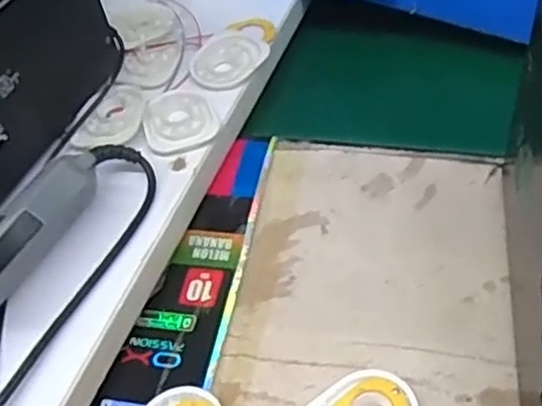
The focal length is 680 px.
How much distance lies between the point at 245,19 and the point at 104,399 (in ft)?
0.994

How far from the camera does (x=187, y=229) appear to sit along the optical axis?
44.2 cm

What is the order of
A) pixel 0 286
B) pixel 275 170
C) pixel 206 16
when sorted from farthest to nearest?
pixel 206 16 > pixel 275 170 > pixel 0 286

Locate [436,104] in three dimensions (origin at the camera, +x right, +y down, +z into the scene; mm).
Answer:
(140, -84, 570)

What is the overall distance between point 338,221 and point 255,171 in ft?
0.232

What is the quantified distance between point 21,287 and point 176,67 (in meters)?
0.194

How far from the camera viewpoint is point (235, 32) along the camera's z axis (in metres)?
0.515

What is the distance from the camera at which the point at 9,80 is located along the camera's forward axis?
40.8 cm

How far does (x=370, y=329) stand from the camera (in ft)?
1.260

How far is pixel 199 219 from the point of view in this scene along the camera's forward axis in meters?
0.450

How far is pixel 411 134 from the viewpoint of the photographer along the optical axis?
58.4cm

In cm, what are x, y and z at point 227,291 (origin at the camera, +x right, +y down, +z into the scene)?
(-2.7, 5.4, 41.3)

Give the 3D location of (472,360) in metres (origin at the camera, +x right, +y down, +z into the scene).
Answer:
(0.109, 0.086, 0.365)

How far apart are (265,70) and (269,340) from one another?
209mm

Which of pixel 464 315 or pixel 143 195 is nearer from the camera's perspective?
pixel 464 315

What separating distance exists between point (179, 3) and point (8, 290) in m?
0.273

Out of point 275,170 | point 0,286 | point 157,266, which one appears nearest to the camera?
point 0,286

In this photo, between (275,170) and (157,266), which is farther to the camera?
(275,170)

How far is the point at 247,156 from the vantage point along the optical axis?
1.554ft

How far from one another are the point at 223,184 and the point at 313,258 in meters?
0.086

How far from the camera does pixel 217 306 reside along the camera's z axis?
0.406 meters

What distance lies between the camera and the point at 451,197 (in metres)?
0.433

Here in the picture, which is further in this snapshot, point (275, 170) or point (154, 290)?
point (275, 170)
